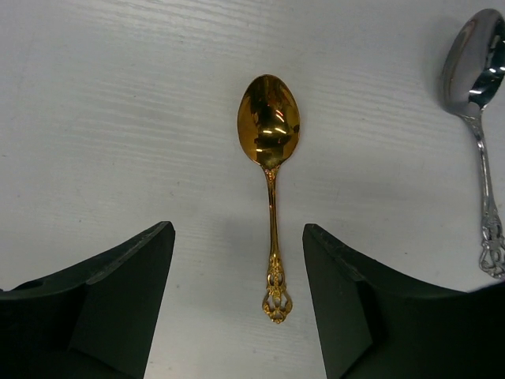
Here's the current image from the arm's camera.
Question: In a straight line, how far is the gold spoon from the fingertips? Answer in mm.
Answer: Around 58 mm to the gold spoon.

